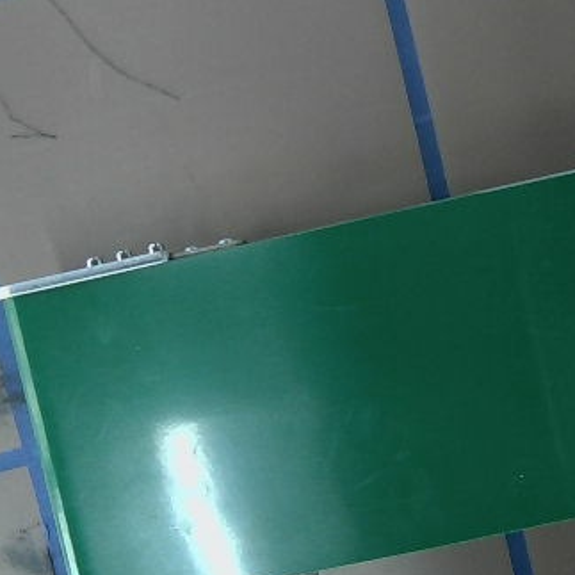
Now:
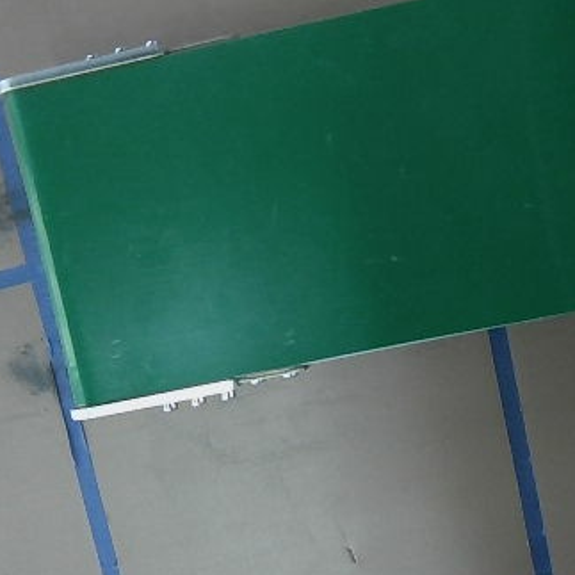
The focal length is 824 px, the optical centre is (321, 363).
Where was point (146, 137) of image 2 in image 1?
[150, 344]
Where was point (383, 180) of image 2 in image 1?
[394, 385]
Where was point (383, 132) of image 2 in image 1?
[393, 337]
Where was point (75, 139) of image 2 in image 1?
[76, 347]
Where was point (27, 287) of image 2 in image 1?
[23, 471]
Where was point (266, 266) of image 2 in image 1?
[274, 473]
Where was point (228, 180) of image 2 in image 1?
[234, 386]
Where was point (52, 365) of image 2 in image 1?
[49, 551]
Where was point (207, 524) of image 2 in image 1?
out of view
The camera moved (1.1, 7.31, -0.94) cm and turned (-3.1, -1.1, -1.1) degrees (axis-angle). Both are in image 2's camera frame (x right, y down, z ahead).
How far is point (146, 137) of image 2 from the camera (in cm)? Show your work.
In image 1: (150, 344)
Lens distortion: small
Without the rotation = (150, 344) rotated by (3.1, 1.1, 1.1) degrees = (167, 296)
Disparity in y = 296 - 137 = 159 px
Pixels from centre = 296 - 363 = -67 px
Depth = (focal length * move down - pixels from centre * move ahead) / disparity = (824 * 7.31 - (-67) * (-0.94)) / 159 = (6023.44 - 62.98) / 159 = 5960.46 / 159 = 37.5 cm
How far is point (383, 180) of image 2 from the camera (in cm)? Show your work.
In image 1: (394, 385)
Lens distortion: small
Without the rotation = (394, 385) rotated by (3.1, 1.1, 1.1) degrees = (410, 342)
Disparity in y = 342 - 180 = 162 px
Pixels from centre = 342 - 363 = -21 px
Depth = (focal length * move down - pixels from centre * move ahead) / disparity = (824 * 7.31 - (-21) * (-0.94)) / 162 = (6023.44 - 19.74) / 162 = 6003.7 / 162 = 37.1 cm
